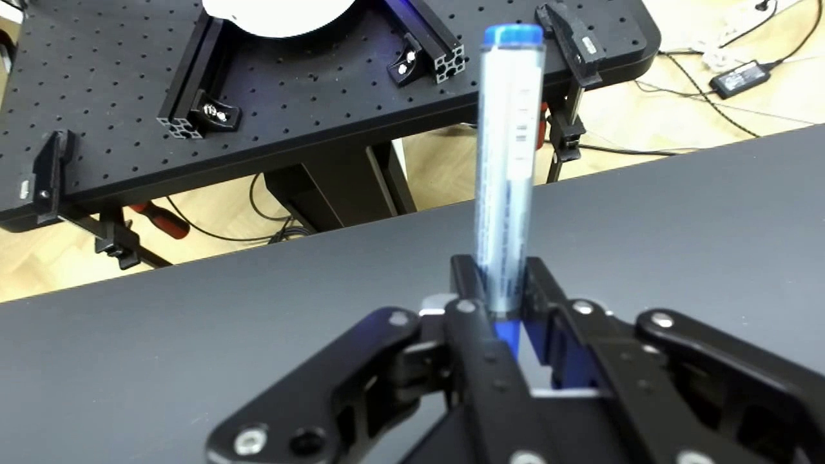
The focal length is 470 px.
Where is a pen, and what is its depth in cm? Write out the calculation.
Position in the image: (509, 148)
Endpoints: (476, 186), (532, 191)
Span in pixels = √((532 - 476)² + (191 - 186)²) = 56 px
Actual span ≈ 1.7 cm
Distance from the camera = focal length · actual span / span in pixels = 470 · 1.7 / 56 = 14.3 cm
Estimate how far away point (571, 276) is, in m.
0.388
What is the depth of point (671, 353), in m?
0.114
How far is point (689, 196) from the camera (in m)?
0.402
